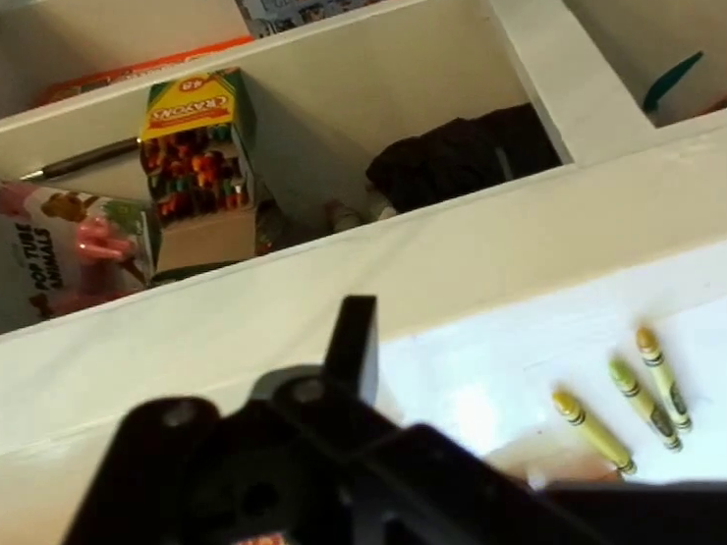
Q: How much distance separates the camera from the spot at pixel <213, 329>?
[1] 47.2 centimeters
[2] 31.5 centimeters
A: 2
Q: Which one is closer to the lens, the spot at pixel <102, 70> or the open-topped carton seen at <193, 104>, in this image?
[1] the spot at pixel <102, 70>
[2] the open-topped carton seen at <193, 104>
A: 2
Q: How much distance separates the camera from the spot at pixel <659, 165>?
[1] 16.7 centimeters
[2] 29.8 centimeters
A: 2
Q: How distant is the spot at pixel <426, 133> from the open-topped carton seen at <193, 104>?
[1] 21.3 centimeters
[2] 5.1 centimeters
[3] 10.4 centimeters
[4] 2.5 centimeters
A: 1
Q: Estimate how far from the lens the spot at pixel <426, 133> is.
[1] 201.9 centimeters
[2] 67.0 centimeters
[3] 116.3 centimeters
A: 2
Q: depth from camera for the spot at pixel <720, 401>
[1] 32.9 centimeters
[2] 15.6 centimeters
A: 1
